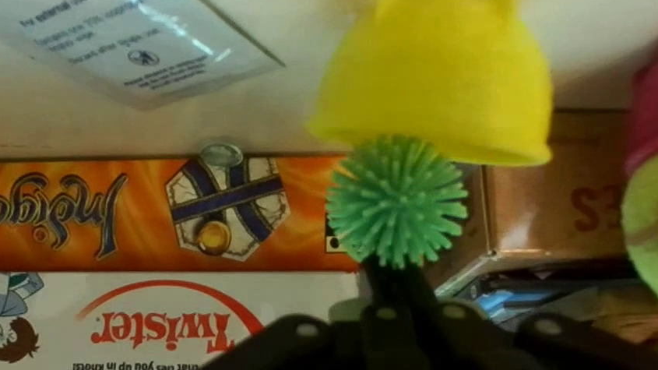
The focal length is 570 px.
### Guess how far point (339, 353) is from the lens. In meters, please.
0.121 m

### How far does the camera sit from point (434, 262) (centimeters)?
28.4 cm

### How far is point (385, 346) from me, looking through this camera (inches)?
4.4 in

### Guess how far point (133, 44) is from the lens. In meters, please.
0.163 m

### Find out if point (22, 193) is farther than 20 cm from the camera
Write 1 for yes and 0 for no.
1

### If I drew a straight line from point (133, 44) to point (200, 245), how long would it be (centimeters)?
9.9 cm

